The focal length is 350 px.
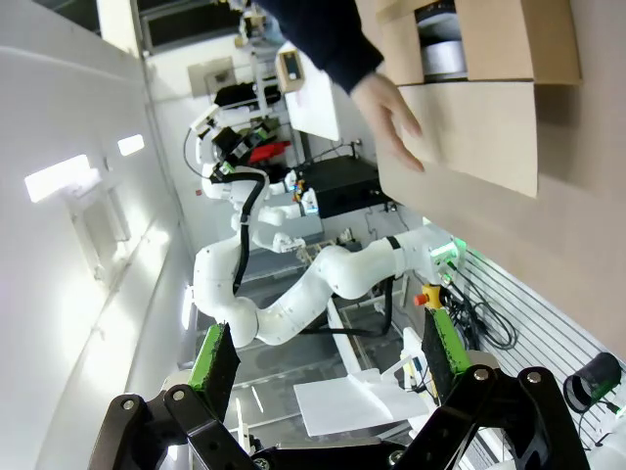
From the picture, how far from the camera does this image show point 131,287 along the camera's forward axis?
9.812 feet

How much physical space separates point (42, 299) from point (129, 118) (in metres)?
3.333

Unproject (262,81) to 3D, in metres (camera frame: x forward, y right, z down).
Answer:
(5.463, -0.824, -2.681)

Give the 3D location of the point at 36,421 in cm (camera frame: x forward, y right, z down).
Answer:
(120.2, -134.7, 86.6)

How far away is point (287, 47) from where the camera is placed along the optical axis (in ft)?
6.175

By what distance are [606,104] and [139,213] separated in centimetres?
423.2

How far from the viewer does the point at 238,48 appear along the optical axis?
18.654 ft

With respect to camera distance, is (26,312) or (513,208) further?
(26,312)

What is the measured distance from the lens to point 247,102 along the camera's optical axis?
18.331ft

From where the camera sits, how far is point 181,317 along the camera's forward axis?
166.00 inches

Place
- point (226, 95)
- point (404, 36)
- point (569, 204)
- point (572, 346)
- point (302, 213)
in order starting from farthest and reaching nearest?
point (226, 95) > point (302, 213) > point (572, 346) > point (404, 36) > point (569, 204)

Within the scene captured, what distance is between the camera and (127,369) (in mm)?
2387

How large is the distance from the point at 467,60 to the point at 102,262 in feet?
9.617

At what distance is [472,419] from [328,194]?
260.6cm

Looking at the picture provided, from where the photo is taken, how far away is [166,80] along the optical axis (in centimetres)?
551.1

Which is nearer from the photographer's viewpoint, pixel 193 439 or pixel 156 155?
pixel 193 439

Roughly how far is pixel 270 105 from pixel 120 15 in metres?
3.128

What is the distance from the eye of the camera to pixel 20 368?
4.077ft

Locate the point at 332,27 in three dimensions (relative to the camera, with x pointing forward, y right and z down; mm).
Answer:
(432, 27, -298)

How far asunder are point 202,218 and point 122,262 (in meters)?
3.224

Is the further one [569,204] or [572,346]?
[572,346]

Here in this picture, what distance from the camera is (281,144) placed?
560.9 cm

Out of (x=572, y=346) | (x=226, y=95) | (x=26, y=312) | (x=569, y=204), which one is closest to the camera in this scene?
(x=569, y=204)
